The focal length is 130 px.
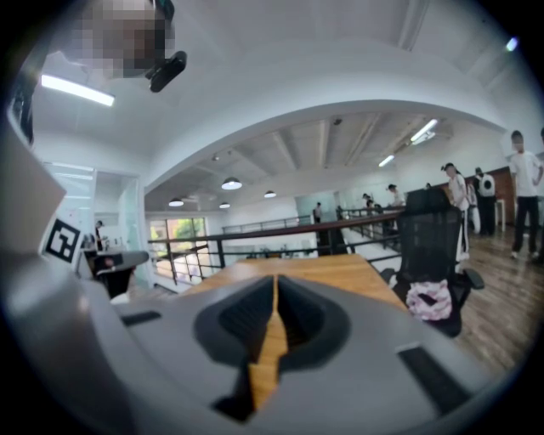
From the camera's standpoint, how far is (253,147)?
414.1 centimetres

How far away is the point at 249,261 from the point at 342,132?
15.141 feet

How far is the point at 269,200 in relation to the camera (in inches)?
263.14

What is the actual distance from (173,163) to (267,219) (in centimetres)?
523.2

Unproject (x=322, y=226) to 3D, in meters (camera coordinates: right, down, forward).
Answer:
(0.421, 0.119, 1.103)

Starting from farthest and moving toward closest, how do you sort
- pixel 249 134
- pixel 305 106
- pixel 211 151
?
pixel 211 151 → pixel 249 134 → pixel 305 106

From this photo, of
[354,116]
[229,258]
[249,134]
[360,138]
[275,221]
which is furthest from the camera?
[275,221]

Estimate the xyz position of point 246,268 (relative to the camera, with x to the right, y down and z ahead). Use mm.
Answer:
(-213, 403, 867)

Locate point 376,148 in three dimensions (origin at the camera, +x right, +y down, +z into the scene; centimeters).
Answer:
(409.0, -264.6, 407.6)

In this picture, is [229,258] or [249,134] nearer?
[249,134]

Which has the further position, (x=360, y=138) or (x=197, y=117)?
(x=360, y=138)

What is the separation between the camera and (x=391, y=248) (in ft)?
7.060

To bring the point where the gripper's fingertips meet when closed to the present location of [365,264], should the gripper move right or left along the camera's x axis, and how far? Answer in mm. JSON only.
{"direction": "right", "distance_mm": 525}

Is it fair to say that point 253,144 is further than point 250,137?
Yes

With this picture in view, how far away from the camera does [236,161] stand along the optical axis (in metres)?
4.811

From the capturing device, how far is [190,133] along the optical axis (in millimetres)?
1598

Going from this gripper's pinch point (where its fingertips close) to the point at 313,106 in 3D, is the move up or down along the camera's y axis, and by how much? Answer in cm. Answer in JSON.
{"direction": "up", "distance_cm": 112.0}

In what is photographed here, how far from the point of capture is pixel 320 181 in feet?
20.041

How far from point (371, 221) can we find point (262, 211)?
6001 mm

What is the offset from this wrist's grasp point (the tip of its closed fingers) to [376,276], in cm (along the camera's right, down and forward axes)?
(48.8, 24.8, 36.9)

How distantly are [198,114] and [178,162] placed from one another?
0.873 metres

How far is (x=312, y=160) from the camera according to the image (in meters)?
5.594

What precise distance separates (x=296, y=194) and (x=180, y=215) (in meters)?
5.712

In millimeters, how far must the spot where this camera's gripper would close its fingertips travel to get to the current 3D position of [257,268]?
837

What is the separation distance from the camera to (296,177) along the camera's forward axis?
21.173 ft

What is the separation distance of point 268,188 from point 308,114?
572.4 centimetres

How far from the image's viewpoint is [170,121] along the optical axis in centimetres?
190.3
